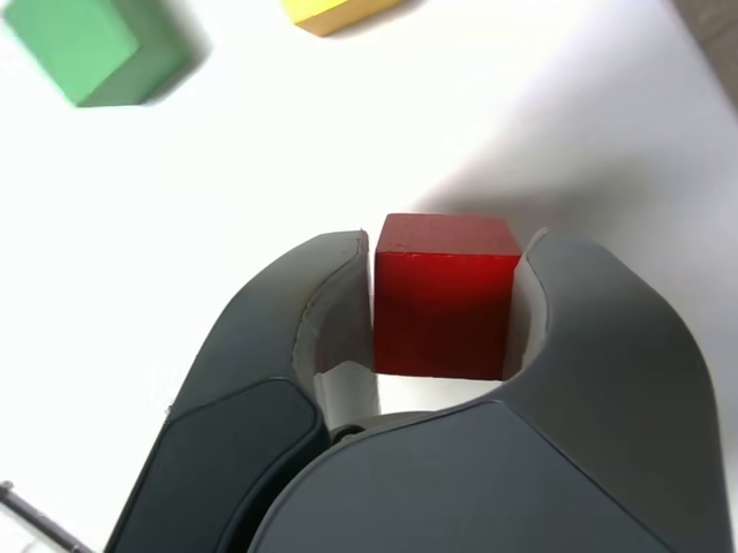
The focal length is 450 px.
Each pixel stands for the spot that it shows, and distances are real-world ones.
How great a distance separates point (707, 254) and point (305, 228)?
189mm

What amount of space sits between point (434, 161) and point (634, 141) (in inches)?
3.36

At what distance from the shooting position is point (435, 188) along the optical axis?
0.688 ft

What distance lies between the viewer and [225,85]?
0.672 feet

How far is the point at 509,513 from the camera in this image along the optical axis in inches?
2.02

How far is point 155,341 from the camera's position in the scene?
26.6cm

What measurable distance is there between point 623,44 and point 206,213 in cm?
20.1

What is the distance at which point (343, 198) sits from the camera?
217 millimetres

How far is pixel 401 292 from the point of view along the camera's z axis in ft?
0.378

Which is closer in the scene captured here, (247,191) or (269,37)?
(269,37)

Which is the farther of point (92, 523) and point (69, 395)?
point (92, 523)

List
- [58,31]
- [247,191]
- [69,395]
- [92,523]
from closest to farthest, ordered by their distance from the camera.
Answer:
[58,31]
[247,191]
[69,395]
[92,523]

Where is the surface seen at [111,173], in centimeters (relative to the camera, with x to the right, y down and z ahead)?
(-13.0, -5.3, 22.9)

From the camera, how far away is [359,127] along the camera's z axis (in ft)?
0.669

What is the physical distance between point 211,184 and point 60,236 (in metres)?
0.098

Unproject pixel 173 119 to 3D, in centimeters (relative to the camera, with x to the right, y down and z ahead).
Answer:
(-9.2, -7.6, 21.4)

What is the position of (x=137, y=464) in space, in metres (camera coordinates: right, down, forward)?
(-0.158, 0.130, 0.309)

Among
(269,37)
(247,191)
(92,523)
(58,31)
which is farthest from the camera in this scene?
(92,523)

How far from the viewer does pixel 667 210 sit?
20.0 cm

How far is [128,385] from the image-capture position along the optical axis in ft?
0.926

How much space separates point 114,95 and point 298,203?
0.089 metres

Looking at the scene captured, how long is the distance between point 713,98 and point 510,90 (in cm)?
8.0

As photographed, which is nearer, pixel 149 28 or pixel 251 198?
pixel 149 28
